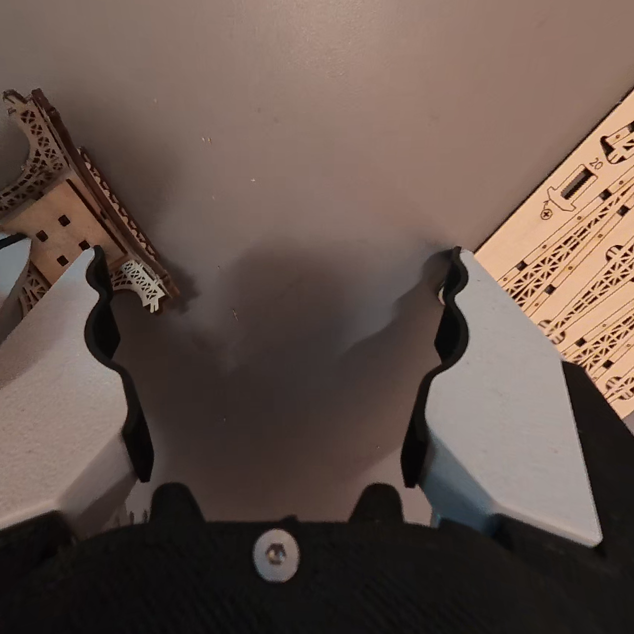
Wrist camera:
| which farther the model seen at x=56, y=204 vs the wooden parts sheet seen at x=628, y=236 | The wooden parts sheet. |
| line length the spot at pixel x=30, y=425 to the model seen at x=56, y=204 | 9.5 centimeters. |
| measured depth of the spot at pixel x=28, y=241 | 13.0 centimeters. |
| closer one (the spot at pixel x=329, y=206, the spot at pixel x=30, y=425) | The spot at pixel x=30, y=425. |
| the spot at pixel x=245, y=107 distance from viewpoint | 12.9 centimeters. |
